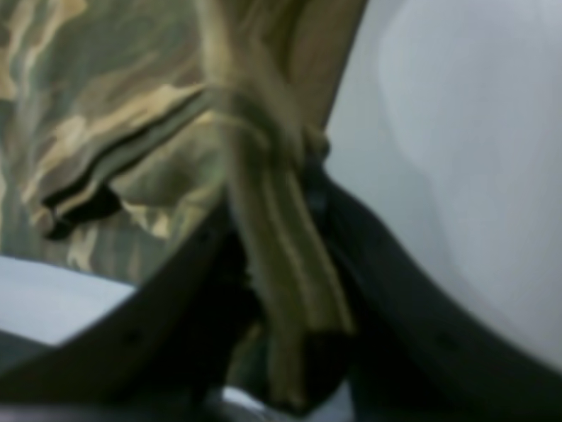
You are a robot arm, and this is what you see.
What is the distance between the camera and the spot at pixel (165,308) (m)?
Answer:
About 0.066 metres
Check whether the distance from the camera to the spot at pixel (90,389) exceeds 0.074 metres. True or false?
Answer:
False
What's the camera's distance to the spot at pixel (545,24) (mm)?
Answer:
About 95 millimetres
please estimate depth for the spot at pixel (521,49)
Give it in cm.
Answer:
About 9.9 centimetres
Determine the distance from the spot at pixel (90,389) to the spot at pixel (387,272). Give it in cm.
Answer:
About 5.1 centimetres
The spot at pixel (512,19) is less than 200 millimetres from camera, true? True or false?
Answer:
True
